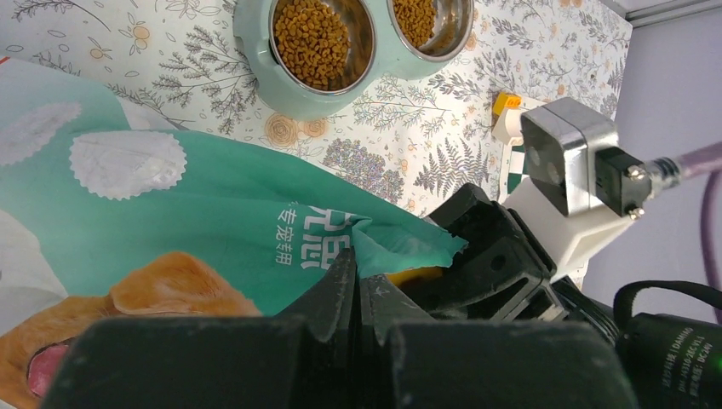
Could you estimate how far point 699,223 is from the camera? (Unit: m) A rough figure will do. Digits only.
0.68

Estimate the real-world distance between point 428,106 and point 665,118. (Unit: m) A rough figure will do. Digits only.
0.57

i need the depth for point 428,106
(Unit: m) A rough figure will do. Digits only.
0.52

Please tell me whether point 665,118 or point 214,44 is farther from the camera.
point 665,118

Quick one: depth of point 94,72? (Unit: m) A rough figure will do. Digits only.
0.32

